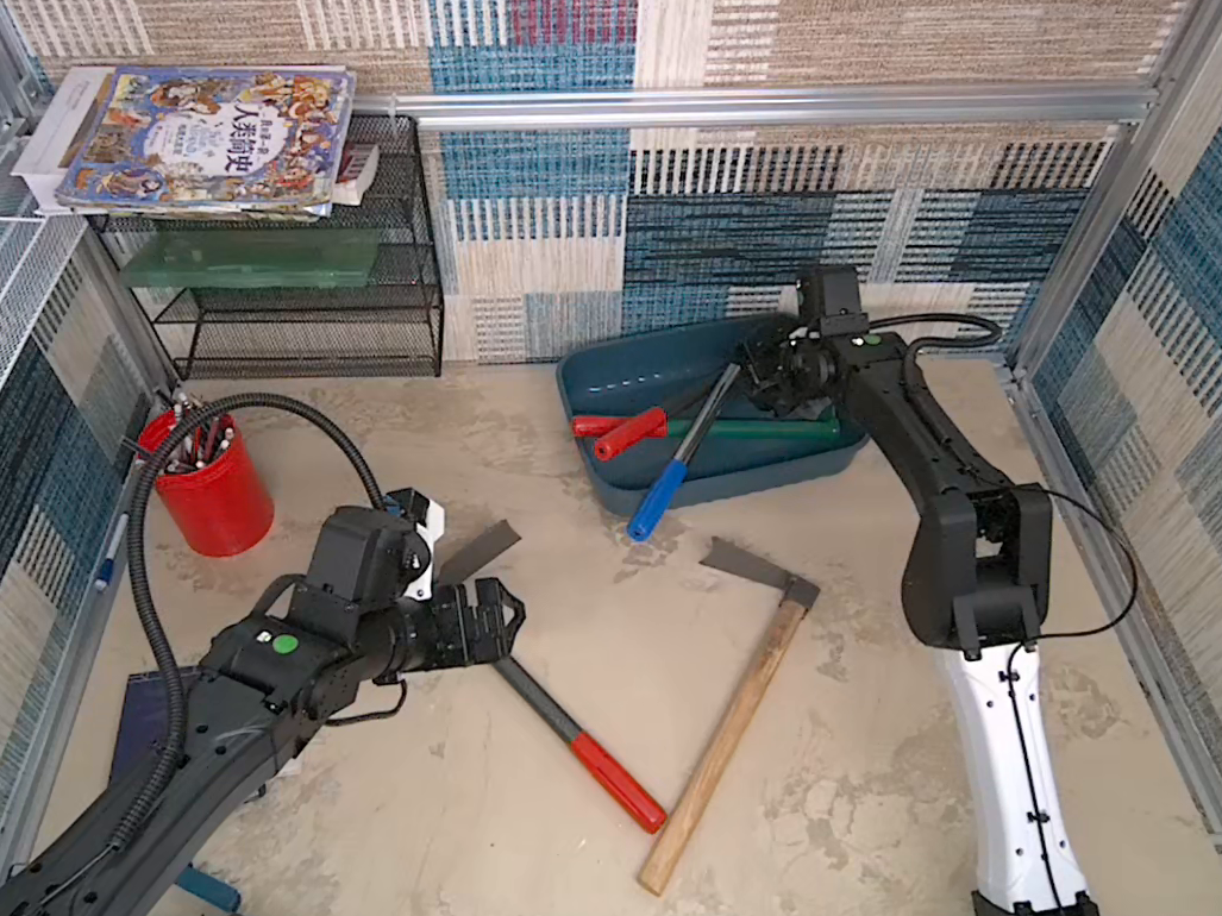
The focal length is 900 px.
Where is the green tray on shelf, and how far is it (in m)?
(225, 257), 1.018 m
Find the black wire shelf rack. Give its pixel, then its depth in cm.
(389, 328), 122.3 cm
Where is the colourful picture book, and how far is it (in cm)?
(254, 144), 81.2 cm
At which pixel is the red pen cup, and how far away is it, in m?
(211, 484), 0.947 m
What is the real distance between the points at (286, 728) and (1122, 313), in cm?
103.9
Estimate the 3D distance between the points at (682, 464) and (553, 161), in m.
0.378
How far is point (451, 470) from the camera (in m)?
1.135
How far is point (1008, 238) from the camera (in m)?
1.137
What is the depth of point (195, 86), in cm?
85.7
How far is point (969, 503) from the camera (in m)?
0.698
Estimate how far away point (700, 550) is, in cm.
104.0
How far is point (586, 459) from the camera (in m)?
1.041
